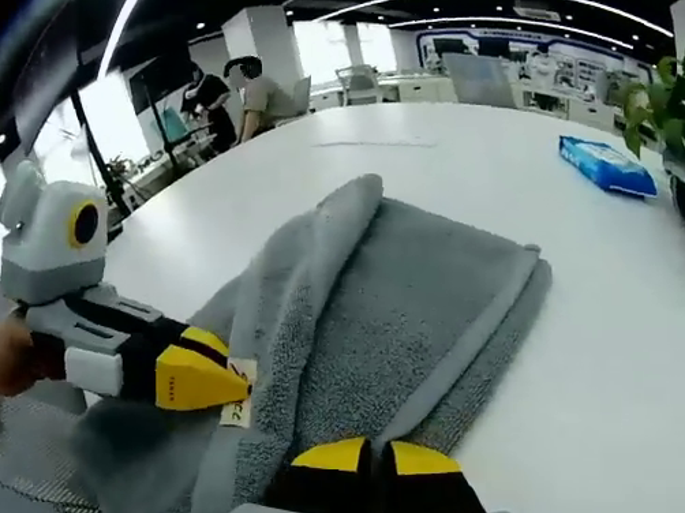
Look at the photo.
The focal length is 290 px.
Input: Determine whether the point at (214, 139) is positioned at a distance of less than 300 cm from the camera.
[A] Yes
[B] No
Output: A
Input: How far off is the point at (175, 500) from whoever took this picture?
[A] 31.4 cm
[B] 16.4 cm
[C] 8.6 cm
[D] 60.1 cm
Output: C
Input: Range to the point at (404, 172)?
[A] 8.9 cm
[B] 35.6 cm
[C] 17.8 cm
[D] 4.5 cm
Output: B
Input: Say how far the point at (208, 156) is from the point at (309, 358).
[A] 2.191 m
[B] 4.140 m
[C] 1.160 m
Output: A
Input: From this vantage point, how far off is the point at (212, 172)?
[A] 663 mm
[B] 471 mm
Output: A
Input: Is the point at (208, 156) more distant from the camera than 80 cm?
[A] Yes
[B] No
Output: A
